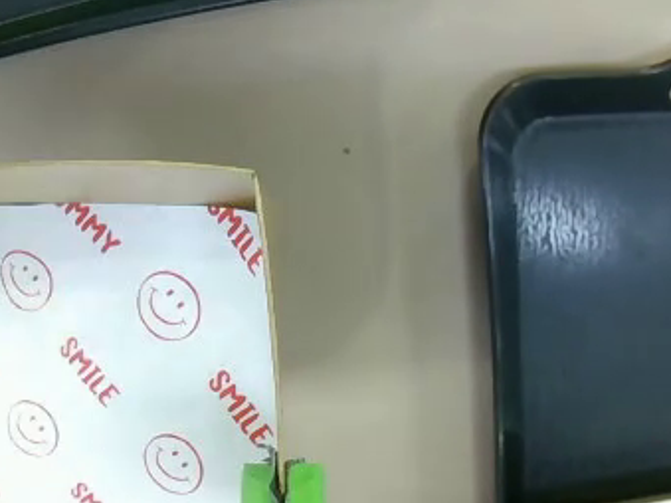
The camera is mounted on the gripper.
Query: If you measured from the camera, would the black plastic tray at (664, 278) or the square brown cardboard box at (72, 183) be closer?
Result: square brown cardboard box
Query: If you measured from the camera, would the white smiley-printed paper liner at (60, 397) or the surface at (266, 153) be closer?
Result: white smiley-printed paper liner at (60, 397)
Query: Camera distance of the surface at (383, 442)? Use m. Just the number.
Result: 0.369
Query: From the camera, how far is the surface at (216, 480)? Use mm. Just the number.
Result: 185
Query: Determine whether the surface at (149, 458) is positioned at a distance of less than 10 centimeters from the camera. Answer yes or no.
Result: no
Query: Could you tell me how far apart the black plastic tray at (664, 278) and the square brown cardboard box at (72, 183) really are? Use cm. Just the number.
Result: 29.0
